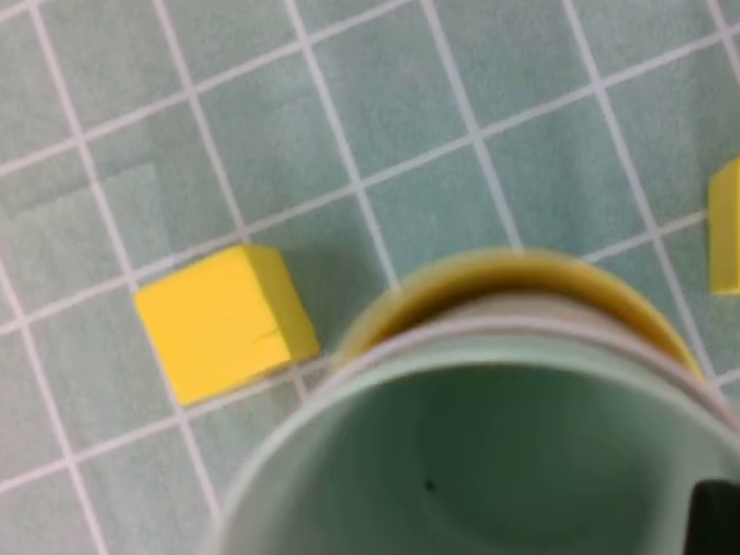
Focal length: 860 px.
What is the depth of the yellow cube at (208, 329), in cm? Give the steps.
Actual size ≈ 4.8 cm
Edge pixels: (158, 352), (294, 291)
Apparent size = √((294 − 158)² + (352 − 291)²) = 149 px
Distance = focal length × actual size / apparent size = 860 × 4.8 / 149 = 27.7 cm
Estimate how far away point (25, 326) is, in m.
0.30
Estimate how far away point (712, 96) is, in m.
0.28
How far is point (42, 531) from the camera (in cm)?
29.9
